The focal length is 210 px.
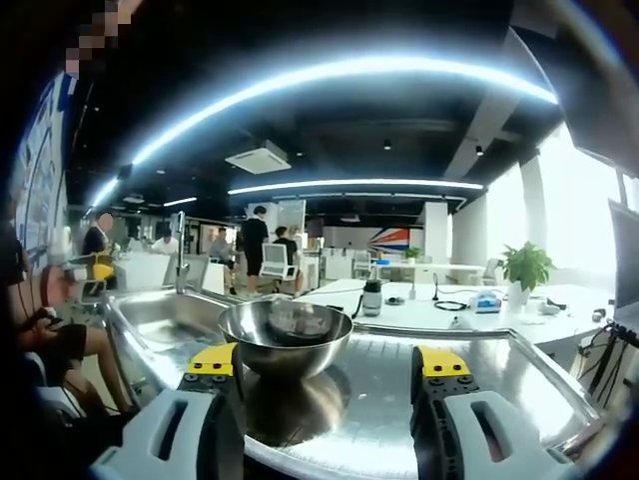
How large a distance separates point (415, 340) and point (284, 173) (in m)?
4.49

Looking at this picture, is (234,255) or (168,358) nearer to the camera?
(168,358)

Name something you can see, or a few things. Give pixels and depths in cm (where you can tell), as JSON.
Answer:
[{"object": "bowl", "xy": [284, 338], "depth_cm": 32.9}, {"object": "steel drainboard", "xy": [470, 370]}, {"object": "faucet", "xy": [181, 262], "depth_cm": 68.4}]

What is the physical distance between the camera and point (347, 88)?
1.92 meters

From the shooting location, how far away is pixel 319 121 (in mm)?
2614

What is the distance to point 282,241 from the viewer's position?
11.720 ft

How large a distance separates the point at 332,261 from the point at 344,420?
16.153 feet

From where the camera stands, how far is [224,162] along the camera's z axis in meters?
3.65

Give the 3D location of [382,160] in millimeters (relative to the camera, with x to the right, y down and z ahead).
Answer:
(959, -1577, 3591)

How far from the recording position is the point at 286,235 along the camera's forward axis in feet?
12.73

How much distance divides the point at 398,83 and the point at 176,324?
2708 mm

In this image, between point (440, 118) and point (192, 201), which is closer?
point (440, 118)

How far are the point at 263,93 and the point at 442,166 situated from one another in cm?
333.4

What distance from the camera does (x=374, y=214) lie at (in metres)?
5.19

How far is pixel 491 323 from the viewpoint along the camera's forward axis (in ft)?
1.86

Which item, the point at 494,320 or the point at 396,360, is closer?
the point at 396,360

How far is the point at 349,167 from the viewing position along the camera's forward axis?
3990mm

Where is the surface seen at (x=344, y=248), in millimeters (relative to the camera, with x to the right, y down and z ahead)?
(346, 59, 5179)
